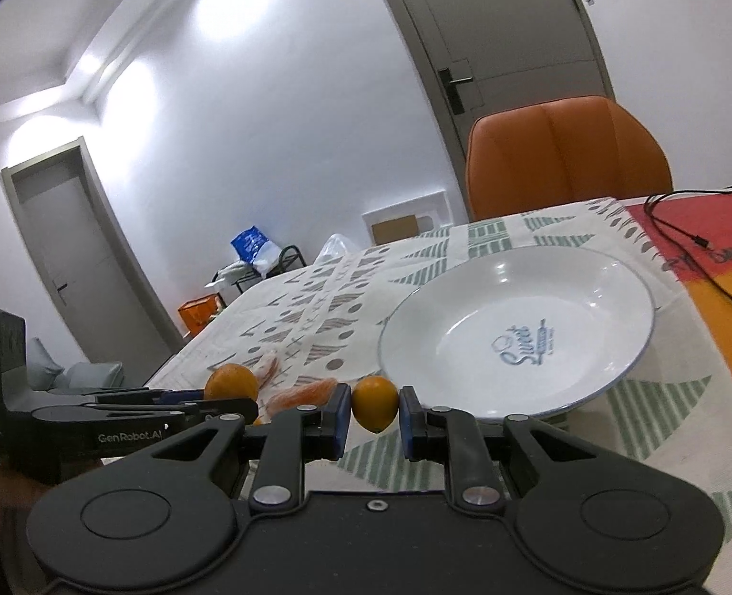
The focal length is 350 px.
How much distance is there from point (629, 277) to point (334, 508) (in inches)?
10.17

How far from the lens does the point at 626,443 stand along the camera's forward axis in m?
0.14

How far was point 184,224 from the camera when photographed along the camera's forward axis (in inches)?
88.62

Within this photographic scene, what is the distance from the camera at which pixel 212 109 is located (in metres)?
1.76

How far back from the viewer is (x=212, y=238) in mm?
2237

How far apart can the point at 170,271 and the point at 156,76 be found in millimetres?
1500

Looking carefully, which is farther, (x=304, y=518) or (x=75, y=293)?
(x=75, y=293)

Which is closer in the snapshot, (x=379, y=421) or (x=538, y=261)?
(x=379, y=421)

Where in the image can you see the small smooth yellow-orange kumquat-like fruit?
[374, 404]

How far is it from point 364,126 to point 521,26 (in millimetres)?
929

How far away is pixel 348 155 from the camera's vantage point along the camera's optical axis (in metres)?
1.72

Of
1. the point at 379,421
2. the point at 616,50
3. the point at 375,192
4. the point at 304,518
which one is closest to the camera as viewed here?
the point at 304,518

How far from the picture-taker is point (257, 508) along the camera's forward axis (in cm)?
5.1

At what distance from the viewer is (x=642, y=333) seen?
6.45 inches

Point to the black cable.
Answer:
(677, 231)

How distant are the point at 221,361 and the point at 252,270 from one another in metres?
1.79

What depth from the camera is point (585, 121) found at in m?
0.60

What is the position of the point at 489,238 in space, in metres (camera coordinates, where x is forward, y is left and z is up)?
(0.447, -0.162, 0.079)

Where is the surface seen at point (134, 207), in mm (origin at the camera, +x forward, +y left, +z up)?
(2313, 1822, 719)
